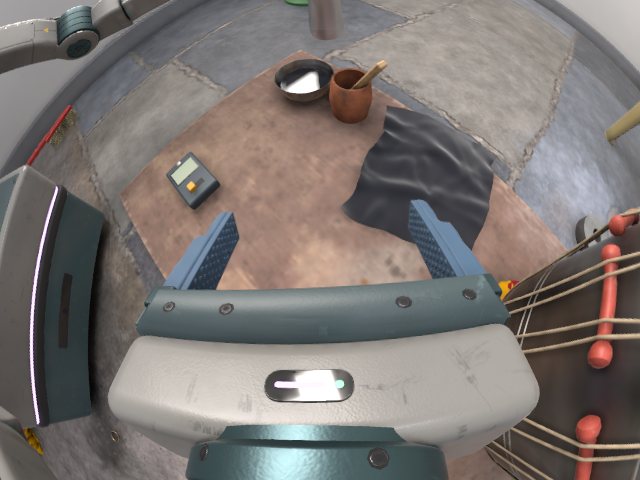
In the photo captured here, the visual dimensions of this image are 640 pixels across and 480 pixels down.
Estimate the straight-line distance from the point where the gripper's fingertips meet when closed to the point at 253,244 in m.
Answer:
0.28

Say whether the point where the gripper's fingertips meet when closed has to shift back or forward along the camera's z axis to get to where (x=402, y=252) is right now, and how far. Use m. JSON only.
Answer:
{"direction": "forward", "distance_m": 0.240}

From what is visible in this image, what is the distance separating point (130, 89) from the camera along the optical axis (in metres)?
0.62

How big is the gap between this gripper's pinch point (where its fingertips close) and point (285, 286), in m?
0.26

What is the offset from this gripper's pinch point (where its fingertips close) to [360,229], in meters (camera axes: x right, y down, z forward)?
(0.063, -0.004, 0.255)

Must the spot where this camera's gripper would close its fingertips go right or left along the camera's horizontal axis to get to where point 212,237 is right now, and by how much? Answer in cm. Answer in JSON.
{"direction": "left", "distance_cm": 5.8}

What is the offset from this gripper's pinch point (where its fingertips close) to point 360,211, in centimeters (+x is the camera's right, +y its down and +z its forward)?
(6.4, -3.3, 26.3)

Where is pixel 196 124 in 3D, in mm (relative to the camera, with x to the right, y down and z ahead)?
(-276, -259, 517)

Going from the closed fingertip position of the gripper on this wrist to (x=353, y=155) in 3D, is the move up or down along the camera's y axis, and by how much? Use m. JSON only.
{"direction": "up", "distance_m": 0.138}

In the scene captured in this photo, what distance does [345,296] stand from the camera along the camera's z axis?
74 mm

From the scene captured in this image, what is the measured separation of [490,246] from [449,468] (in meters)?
0.39

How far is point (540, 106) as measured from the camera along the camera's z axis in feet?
1.64

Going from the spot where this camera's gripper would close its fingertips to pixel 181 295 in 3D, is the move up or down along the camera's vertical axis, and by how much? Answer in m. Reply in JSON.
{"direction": "down", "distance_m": 0.031}

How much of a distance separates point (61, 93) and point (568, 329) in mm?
1466

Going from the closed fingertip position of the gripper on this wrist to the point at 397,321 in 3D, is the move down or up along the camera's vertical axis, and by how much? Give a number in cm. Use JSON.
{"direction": "down", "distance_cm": 3.4}

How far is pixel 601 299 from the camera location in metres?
0.10

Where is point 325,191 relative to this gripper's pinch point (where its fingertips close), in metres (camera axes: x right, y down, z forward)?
(0.008, -0.068, 0.279)

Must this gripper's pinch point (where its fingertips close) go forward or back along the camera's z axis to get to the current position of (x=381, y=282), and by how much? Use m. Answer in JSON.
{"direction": "forward", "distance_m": 0.228}

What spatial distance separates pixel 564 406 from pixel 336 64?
2.362ft

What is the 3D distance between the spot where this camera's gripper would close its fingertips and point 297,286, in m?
0.25
